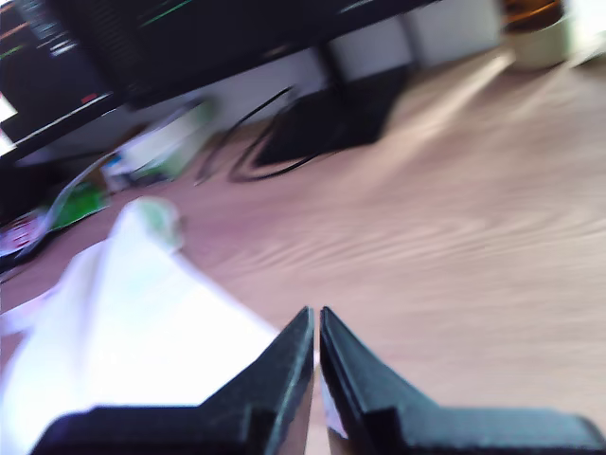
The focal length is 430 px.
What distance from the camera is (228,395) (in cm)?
8.1

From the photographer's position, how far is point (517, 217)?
0.285m

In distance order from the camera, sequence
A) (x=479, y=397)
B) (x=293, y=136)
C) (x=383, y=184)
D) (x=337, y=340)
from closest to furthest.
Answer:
(x=337, y=340)
(x=479, y=397)
(x=383, y=184)
(x=293, y=136)

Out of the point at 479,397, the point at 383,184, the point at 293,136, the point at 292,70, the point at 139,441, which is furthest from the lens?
the point at 292,70

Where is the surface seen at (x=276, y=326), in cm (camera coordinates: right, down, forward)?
(-2.3, 7.0, 30.9)

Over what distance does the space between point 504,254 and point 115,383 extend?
30.4 centimetres

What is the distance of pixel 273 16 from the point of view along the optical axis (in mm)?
453

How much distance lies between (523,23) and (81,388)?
19.96 inches

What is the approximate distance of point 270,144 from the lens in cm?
56.3

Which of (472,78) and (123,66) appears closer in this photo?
(472,78)

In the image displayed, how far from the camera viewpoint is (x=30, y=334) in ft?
1.485

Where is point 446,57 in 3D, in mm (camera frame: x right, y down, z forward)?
(170, -214, 534)

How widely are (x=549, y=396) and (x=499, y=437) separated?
173mm

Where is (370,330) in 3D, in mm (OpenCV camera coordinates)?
(38, 63, 268)

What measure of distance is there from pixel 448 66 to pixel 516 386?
1.370ft

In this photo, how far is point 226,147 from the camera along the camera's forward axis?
65.1 cm

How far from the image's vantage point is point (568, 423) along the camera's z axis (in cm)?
5.4

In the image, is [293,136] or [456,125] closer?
[456,125]

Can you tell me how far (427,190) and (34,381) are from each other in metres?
0.378

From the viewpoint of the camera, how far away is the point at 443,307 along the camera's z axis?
0.257 meters

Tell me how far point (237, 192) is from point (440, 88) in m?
0.260

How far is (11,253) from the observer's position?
655 mm
